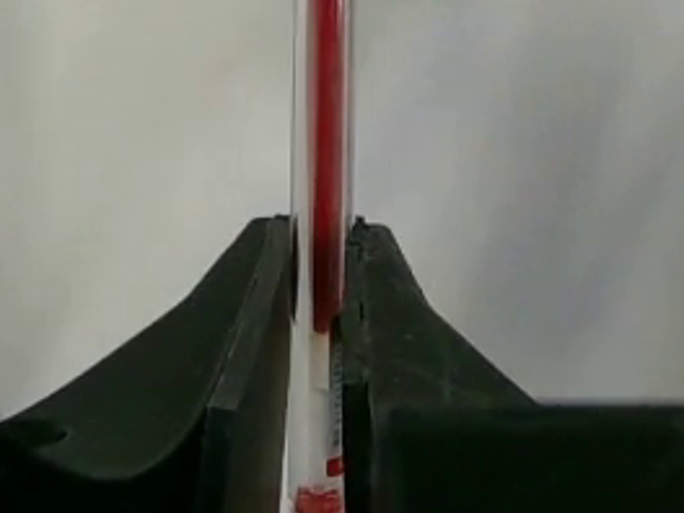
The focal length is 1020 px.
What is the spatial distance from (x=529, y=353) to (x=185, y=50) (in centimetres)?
15.9

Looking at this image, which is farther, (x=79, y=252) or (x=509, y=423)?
(x=79, y=252)

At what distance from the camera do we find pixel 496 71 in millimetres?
327

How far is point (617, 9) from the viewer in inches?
13.81

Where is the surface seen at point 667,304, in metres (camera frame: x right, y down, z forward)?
(0.122, 0.017, 0.382)

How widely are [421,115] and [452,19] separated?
3.2 centimetres

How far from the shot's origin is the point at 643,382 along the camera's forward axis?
1.250ft

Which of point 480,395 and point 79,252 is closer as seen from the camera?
point 480,395

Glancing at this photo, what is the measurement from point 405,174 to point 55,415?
240 millimetres

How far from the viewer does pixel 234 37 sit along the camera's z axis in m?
0.278

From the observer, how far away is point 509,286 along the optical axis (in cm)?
34.2

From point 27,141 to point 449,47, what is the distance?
134 mm

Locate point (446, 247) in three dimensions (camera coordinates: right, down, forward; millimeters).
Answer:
(34, -4, 326)

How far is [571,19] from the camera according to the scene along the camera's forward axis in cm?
34.0

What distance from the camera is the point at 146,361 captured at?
0.095 meters

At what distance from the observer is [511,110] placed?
33.2 centimetres

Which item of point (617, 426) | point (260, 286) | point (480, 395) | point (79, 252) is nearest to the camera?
point (617, 426)

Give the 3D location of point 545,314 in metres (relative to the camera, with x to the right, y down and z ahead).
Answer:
(0.070, 0.019, 0.352)

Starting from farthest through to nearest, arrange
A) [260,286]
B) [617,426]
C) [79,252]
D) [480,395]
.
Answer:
1. [79,252]
2. [260,286]
3. [480,395]
4. [617,426]

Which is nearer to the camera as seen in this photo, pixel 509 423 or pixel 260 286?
pixel 509 423

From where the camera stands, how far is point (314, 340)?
0.150 m

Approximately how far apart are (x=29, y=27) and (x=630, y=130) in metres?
0.214

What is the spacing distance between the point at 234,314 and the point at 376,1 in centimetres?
21.1
